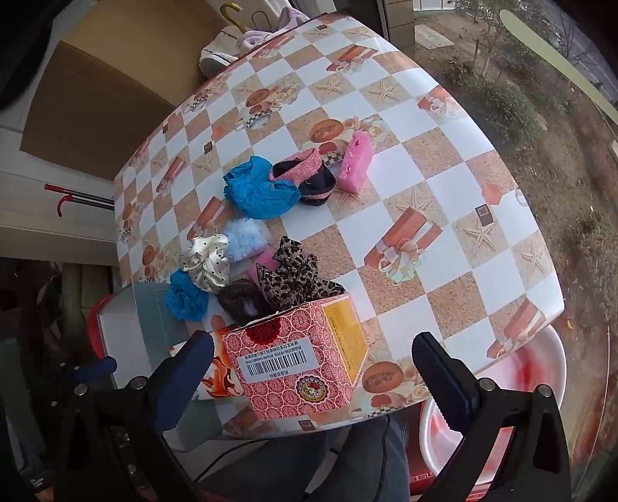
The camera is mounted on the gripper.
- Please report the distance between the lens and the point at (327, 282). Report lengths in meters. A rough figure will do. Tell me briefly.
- The camera is 0.28m from the point at (327, 282).
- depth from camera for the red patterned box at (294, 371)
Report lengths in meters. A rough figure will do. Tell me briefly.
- Looks like 0.15m.
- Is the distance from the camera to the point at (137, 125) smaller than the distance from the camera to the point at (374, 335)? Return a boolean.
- False
